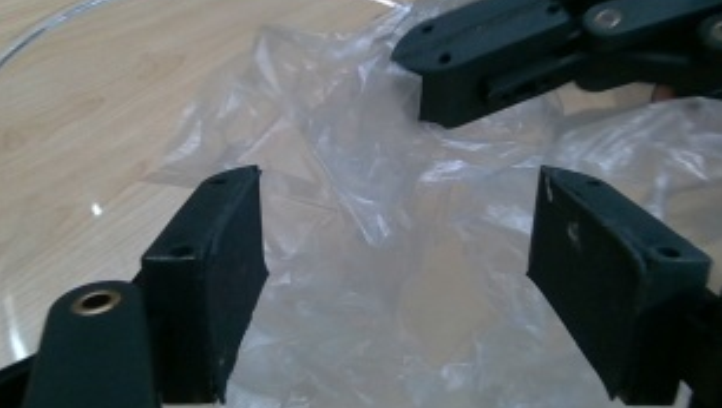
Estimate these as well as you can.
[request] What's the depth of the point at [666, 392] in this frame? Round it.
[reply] Around 7 cm.
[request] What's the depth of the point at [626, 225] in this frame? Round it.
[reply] Around 8 cm.
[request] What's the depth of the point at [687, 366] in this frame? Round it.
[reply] Around 7 cm.
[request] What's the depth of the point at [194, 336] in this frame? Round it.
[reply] Around 7 cm.
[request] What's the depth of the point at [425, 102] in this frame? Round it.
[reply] Around 12 cm.
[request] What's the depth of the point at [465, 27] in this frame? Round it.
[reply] Around 12 cm.
